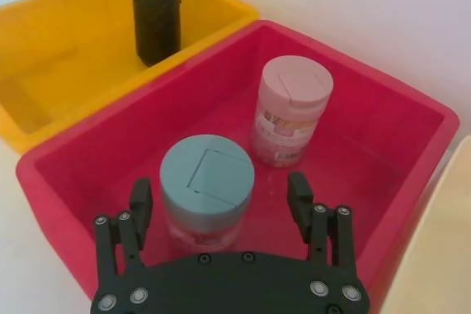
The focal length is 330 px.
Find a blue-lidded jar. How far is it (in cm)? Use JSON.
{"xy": [207, 187], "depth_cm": 16.0}
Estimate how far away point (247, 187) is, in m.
0.161
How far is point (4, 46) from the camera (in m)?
0.307
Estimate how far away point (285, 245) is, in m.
0.223
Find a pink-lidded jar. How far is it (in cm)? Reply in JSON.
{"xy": [290, 109], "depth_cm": 21.3}
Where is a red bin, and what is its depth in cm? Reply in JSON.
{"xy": [364, 157], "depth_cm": 27.2}
